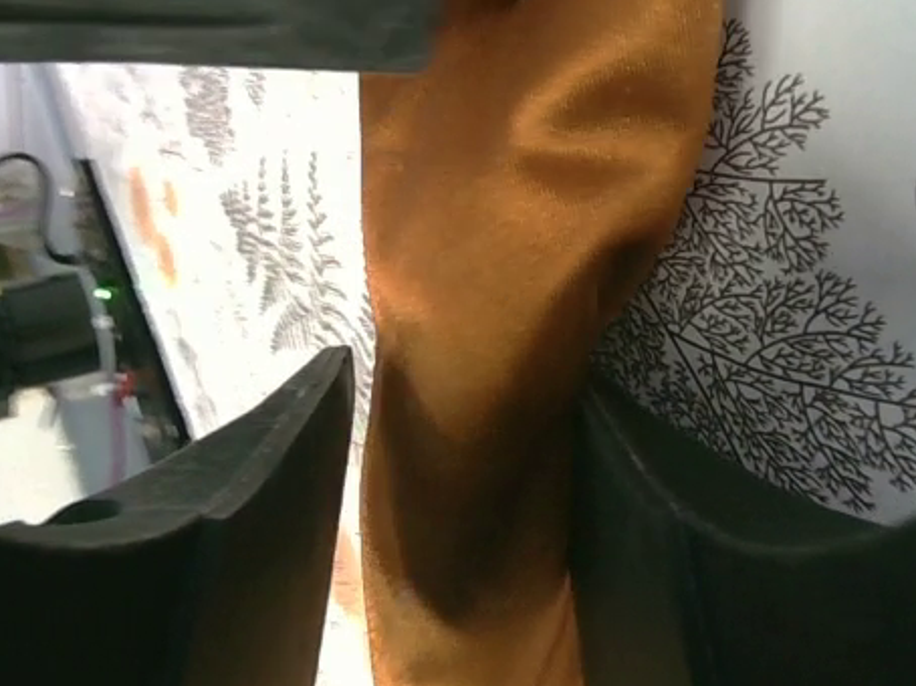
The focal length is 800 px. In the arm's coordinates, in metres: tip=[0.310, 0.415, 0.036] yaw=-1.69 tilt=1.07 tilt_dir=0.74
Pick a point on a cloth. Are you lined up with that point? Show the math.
Cloth: pixel (529, 162)
Where the gripper would land, going straight down: (453, 363)
Gap right in the picture ≈ 0.027 m
Gap up in the picture ≈ 0.041 m
Picture right, in the arm's axes = (cos(yaw), sin(yaw)) = (cos(-1.69), sin(-1.69)) = (-0.119, -0.993)
Picture up, in the arm's axes = (-sin(yaw), cos(yaw)) = (0.993, -0.119)
Move = gap right * picture right + gap up * picture up = 0.027 * (-0.119, -0.993) + 0.041 * (0.993, -0.119) = (0.037, -0.032) m
Target = tip + move = (0.310, 0.415) + (0.037, -0.032) = (0.347, 0.383) m
Length of the move = sqrt(0.037^2 + (-0.032)^2) = 0.049 m
Lined up (within 0.02 m)? 0.049 >= 0.02, so no
